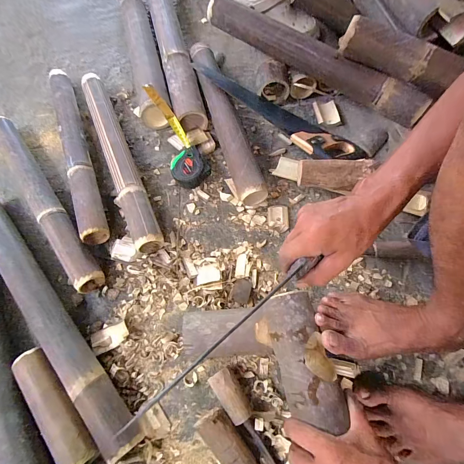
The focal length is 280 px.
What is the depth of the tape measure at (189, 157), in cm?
65.5
